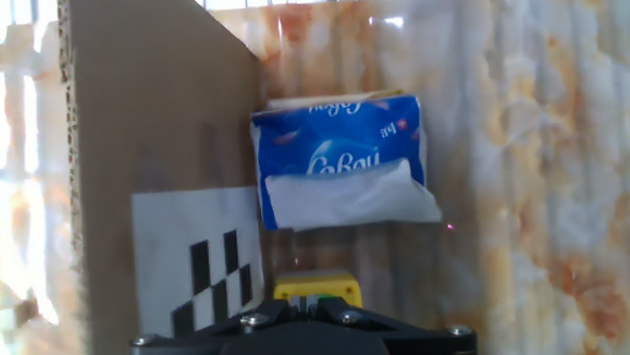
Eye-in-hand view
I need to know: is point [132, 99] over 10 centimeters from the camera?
yep
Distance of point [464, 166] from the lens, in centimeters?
48.2 centimeters
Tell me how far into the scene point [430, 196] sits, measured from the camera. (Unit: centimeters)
41.2 centimeters
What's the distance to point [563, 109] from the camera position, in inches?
19.3 inches
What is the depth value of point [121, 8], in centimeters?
22.1 centimeters
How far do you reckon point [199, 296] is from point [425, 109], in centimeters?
29.2 centimeters
